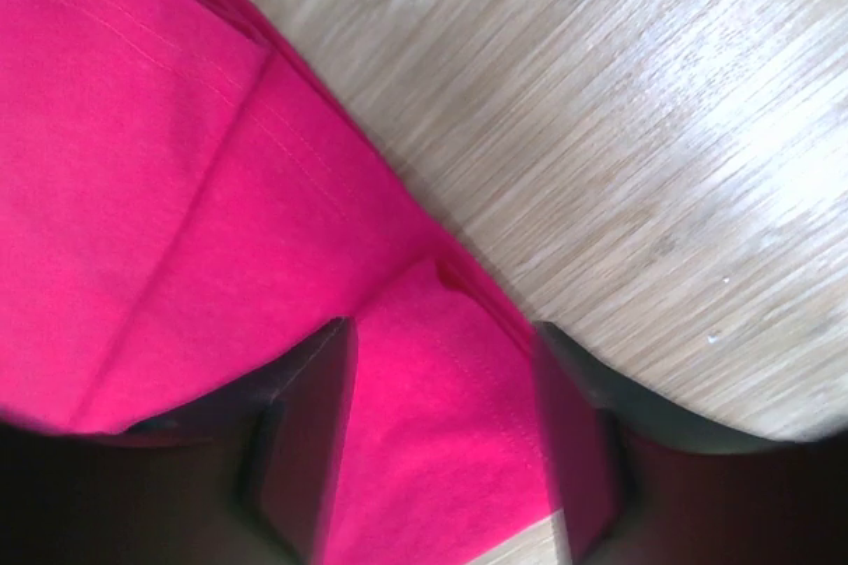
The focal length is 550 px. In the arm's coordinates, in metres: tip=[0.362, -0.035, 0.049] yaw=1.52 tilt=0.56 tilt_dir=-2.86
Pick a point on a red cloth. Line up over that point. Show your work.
Red cloth: pixel (200, 209)
Where the gripper would land: (459, 294)
Error right in the picture ≈ -0.088 m
Error up in the picture ≈ 0.023 m
Picture right, in the arm's axes = (cos(yaw), sin(yaw)) = (cos(1.52), sin(1.52)) = (0.051, 0.999)
Picture up, in the arm's axes = (-sin(yaw), cos(yaw)) = (-0.999, 0.051)
Move = error right · picture right + error up · picture up = -0.088 · (0.051, 0.999) + 0.023 · (-0.999, 0.051) = (-0.027, -0.087) m
New position = tip + move = (0.362, -0.035) + (-0.027, -0.087) = (0.335, -0.122) m
Distance to move = √((-0.027)² + (-0.087)²) = 0.091 m
Lined up before moving (within 0.02 m)? 0.091 ≥ 0.02, so no
